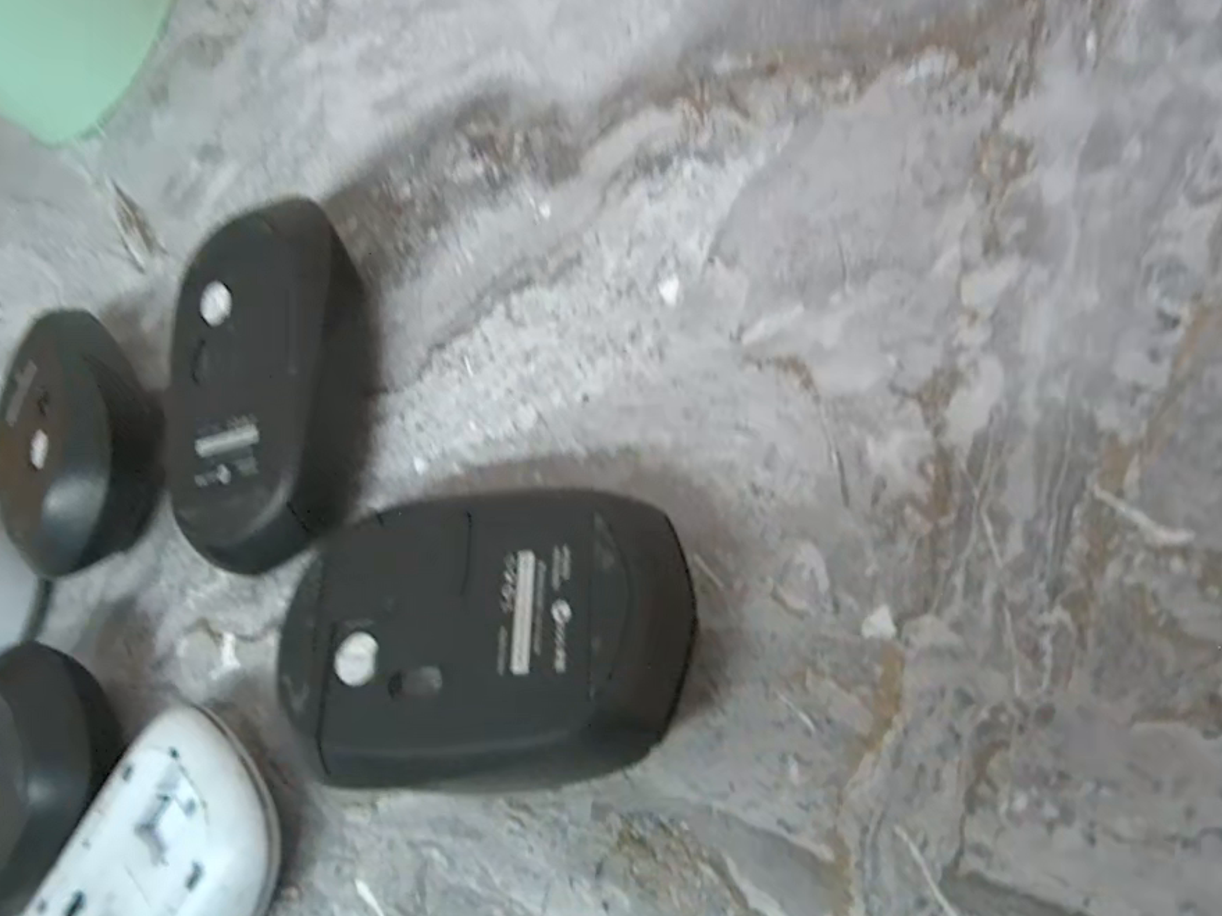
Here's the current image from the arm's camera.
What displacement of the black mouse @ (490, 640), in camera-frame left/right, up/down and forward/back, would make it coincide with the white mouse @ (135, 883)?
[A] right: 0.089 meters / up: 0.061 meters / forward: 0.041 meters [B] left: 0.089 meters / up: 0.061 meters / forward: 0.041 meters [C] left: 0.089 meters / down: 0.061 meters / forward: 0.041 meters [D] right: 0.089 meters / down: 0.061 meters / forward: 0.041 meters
C
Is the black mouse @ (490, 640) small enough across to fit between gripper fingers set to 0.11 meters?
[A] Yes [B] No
A
